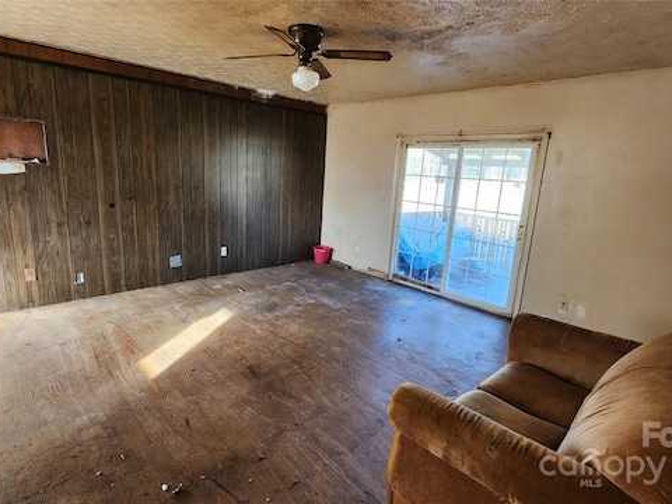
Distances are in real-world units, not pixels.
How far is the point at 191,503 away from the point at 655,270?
359 cm

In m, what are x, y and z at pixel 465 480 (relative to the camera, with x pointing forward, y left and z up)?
(1.26, -0.44, -0.77)

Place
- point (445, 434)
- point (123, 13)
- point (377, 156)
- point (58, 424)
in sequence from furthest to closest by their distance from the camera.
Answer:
1. point (377, 156)
2. point (123, 13)
3. point (58, 424)
4. point (445, 434)

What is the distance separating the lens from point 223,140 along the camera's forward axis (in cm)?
465

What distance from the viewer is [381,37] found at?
2616 mm

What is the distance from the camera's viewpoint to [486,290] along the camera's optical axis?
4.15 m

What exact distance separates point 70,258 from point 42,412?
2.06 meters

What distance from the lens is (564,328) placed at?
208 centimetres

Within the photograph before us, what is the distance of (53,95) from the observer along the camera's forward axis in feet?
11.2

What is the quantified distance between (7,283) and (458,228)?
4.52m

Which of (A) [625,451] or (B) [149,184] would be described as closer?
(A) [625,451]

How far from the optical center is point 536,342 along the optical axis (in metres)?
2.10

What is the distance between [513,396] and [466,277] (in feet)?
8.47

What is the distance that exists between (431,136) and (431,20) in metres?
2.17

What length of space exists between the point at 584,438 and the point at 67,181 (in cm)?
436

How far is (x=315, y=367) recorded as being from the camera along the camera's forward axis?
2.78 metres

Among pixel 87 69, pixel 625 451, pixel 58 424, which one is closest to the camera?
pixel 625 451

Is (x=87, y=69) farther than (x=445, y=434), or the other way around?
(x=87, y=69)

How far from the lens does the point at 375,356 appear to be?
3.00 metres

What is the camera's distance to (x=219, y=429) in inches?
82.7

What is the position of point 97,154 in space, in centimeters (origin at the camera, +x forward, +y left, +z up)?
(377, 238, 97)

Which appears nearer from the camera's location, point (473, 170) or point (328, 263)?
point (473, 170)

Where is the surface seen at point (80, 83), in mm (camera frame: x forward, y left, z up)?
(3547, 2401, 1587)
